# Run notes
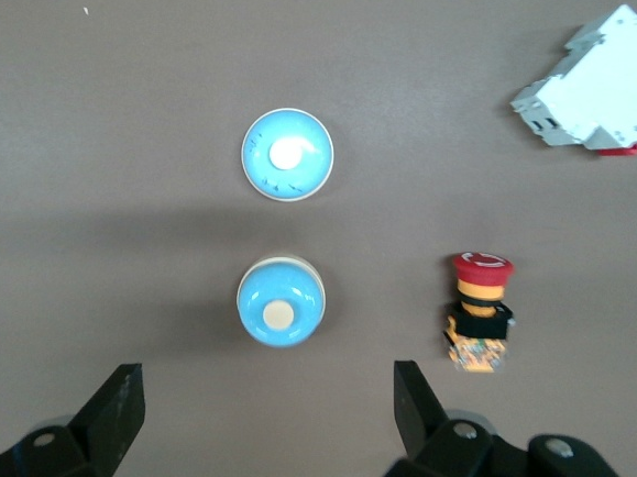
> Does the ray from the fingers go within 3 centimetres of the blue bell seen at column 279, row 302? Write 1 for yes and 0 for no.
1
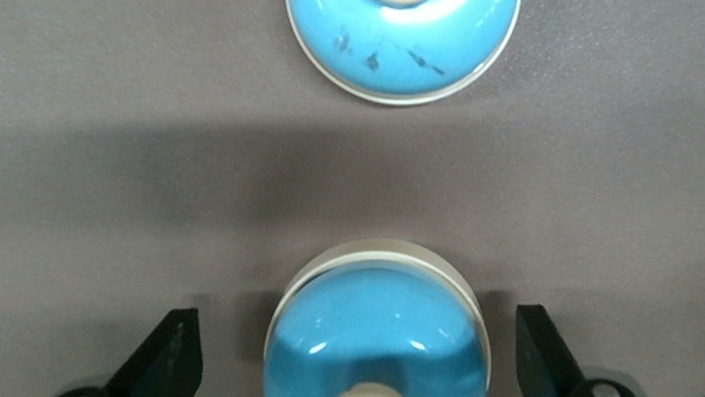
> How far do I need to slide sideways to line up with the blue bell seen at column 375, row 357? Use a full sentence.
The lateral offset of the blue bell seen at column 375, row 357 from the gripper fingertips is 0.6 centimetres to the right.
